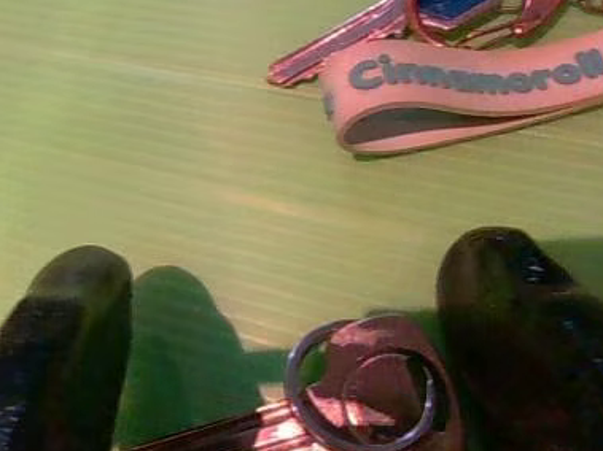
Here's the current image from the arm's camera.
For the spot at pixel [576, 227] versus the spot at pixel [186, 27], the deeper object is the spot at pixel [186, 27].
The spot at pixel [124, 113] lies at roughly 13 centimetres from the camera.
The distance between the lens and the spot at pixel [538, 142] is 12 centimetres.
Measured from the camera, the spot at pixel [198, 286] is 11 centimetres away.
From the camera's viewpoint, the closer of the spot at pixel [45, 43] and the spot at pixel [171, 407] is the spot at pixel [171, 407].
